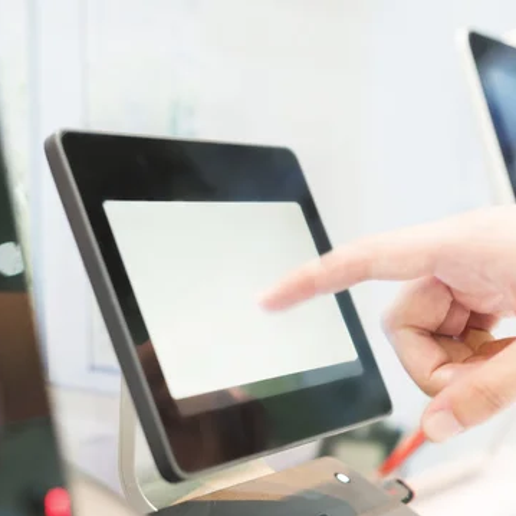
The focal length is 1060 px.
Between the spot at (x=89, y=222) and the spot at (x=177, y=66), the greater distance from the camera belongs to the spot at (x=177, y=66).
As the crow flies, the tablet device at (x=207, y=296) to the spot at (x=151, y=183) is 2.1 inches.
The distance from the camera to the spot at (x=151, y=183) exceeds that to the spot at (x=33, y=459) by 2.9 inches.
